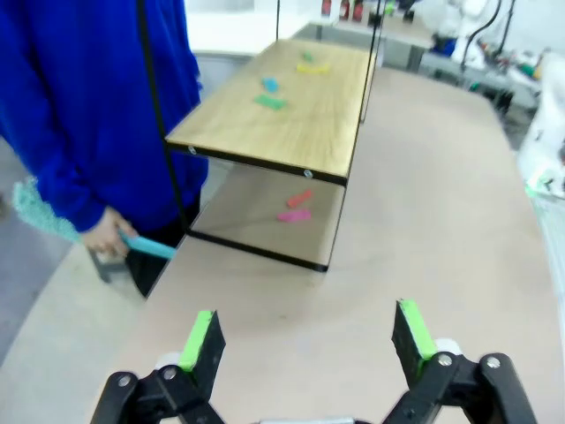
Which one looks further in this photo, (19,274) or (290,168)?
(19,274)

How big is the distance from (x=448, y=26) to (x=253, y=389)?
2791 millimetres

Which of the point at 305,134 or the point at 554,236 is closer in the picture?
the point at 305,134

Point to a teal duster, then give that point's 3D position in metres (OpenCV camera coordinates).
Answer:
(44, 216), at (-0.459, -0.001, 0.493)

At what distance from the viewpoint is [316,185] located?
52.6 centimetres

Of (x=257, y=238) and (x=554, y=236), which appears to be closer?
(x=257, y=238)

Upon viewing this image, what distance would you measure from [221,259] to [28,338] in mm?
1395

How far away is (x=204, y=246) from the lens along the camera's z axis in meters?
0.435

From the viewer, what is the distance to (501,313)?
0.369 metres

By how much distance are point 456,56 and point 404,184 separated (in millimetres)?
1701

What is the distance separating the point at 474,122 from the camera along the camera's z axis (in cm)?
72.6

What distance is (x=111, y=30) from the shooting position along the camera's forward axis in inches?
14.44

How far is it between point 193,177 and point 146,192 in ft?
0.432

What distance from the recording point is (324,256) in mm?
430

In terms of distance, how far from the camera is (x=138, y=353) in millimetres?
325

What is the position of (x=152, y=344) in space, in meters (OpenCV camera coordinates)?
(-0.155, 0.149, 0.334)

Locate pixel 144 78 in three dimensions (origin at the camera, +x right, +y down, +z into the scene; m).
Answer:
(-0.232, -0.230, 0.462)

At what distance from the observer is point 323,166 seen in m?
0.305
